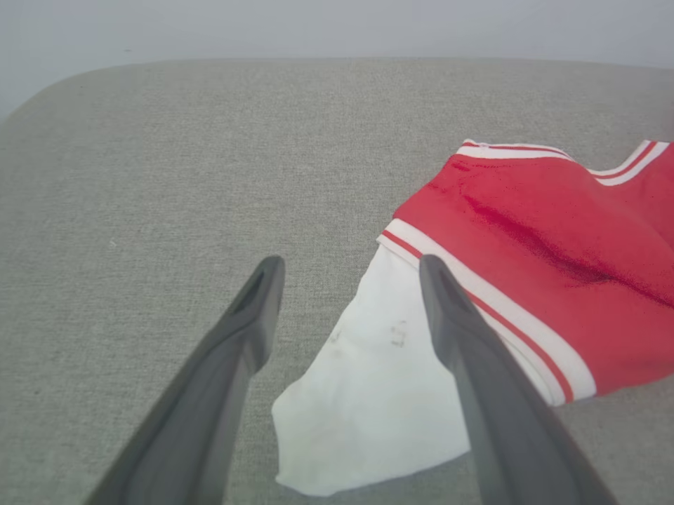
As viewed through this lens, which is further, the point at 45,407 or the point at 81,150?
the point at 81,150

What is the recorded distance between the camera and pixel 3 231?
0.232m

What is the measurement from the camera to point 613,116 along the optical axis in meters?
0.264

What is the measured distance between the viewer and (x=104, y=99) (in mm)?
326

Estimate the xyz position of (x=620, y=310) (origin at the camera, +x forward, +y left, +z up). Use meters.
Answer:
(0.148, -0.132, -0.027)

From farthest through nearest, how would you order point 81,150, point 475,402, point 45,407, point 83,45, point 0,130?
point 83,45 > point 0,130 > point 81,150 > point 45,407 > point 475,402

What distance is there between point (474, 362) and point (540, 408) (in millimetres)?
14

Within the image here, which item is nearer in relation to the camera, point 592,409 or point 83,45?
point 592,409

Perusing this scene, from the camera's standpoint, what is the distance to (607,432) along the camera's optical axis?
144 millimetres

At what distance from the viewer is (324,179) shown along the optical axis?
0.233 m

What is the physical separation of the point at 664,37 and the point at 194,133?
709 millimetres

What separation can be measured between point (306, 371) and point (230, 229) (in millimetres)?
99

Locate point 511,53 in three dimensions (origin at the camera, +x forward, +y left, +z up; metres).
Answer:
(0.511, -0.277, 0.318)

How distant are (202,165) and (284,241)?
97 millimetres

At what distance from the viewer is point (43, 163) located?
10.66 inches

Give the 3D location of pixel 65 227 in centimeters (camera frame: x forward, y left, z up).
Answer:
(22.7, 17.2, 1.6)

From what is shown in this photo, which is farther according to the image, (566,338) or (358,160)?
(358,160)

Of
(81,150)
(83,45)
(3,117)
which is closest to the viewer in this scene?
(81,150)

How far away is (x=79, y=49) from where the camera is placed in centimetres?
53.5

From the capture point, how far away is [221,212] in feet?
0.728

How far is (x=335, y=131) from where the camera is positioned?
26.5 centimetres

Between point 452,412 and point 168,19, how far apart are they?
614 mm

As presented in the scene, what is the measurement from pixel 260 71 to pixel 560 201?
0.299 meters
